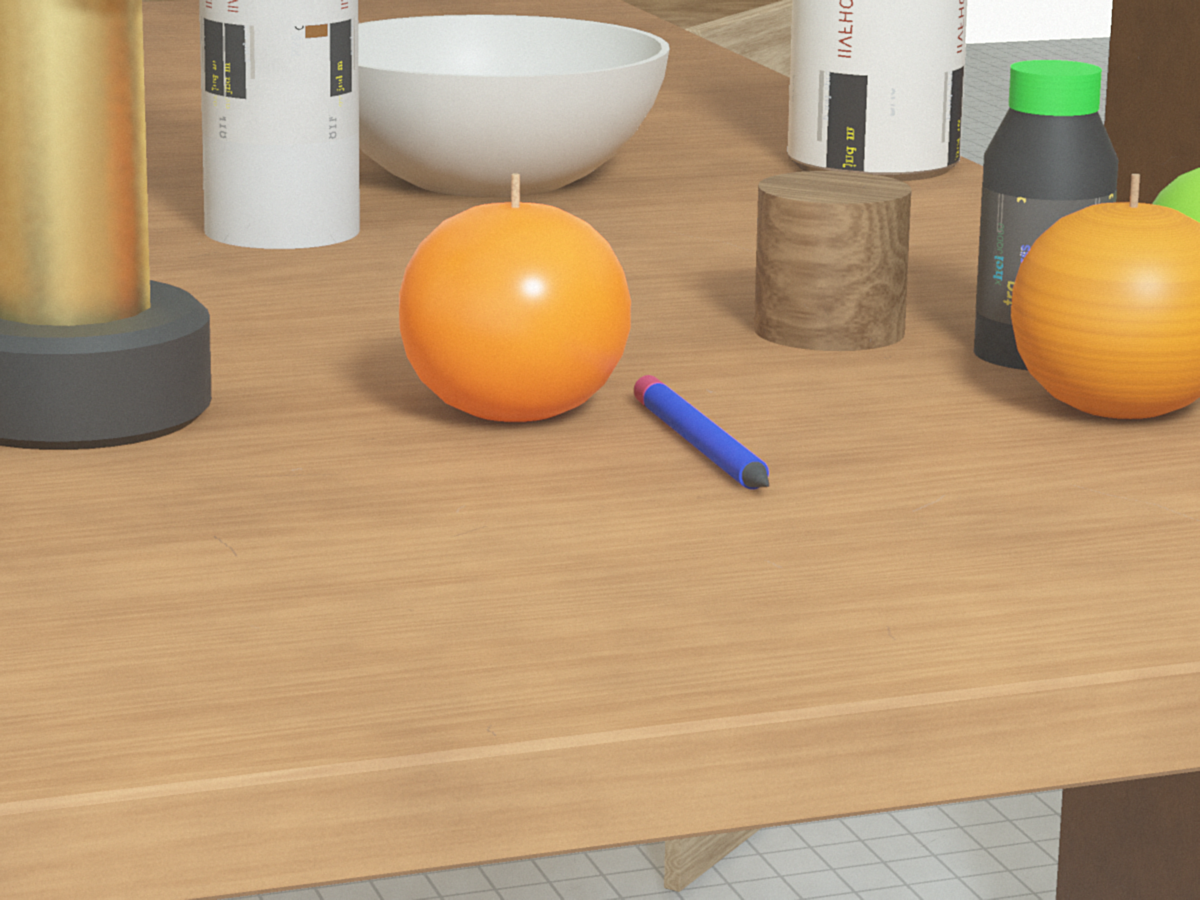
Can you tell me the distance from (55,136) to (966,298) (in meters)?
0.362

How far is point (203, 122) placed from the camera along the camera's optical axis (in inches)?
47.56

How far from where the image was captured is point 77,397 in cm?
94.2

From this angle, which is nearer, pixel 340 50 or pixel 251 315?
pixel 251 315

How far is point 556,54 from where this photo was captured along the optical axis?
1.371 m

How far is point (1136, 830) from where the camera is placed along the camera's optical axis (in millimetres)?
2029

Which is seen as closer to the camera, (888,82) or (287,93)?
(287,93)

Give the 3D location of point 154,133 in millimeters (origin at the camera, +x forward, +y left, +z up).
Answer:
(1407, 198, 141)

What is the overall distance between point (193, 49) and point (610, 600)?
2.776 ft

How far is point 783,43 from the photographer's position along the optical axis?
2356mm

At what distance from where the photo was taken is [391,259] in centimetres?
118.8

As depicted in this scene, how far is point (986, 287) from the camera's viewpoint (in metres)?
1.056

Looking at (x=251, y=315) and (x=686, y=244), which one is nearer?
(x=251, y=315)

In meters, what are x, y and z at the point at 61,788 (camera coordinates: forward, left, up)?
(0.706, 0.120, -0.076)

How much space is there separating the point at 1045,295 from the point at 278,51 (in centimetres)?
34.3

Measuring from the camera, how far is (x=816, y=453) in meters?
0.959

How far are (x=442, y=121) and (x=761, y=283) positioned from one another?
21.5 cm
